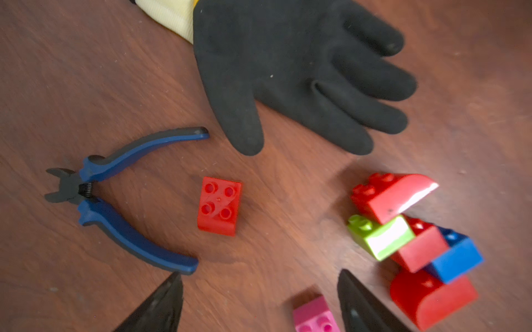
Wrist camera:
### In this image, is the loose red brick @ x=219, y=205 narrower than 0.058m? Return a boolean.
True

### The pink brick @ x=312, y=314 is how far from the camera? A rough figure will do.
~16cm

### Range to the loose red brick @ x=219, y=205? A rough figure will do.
~16cm

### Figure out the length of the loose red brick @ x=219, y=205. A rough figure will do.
~4cm

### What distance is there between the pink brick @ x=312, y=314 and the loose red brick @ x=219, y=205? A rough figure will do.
~12cm

